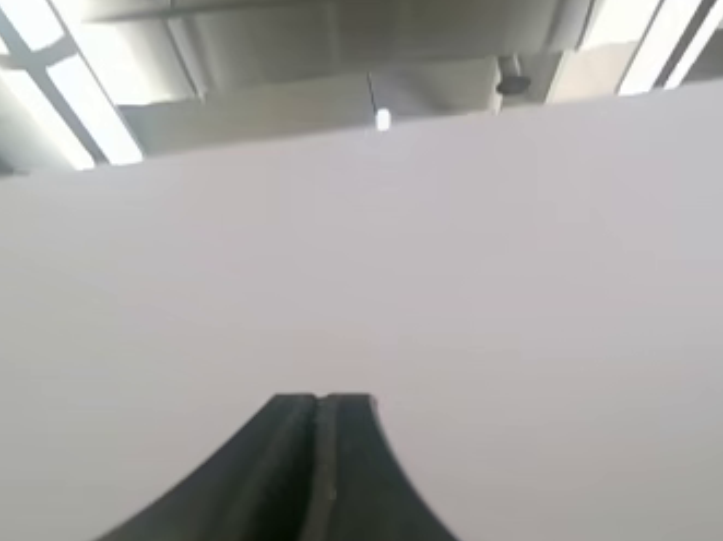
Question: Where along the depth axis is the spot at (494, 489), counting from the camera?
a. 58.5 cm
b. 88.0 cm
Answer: a. 58.5 cm

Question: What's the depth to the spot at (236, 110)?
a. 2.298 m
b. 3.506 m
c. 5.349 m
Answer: b. 3.506 m

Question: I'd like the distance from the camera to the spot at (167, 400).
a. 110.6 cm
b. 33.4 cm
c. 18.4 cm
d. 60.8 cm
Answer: d. 60.8 cm

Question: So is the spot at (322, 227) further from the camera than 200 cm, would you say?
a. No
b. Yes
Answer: a. No

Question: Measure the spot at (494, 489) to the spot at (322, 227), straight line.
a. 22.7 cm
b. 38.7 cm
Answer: a. 22.7 cm

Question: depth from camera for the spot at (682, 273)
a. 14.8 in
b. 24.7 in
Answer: b. 24.7 in

